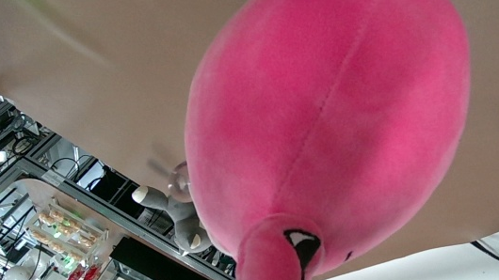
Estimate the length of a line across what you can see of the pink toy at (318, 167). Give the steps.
Real size ≈ 13.3 cm
Edges: (197, 73), (397, 228)
Size in the image = √((397 - 197)² + (228 - 73)²) = 253 px
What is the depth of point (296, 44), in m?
0.173
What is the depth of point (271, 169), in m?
0.165
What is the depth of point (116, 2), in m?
0.604
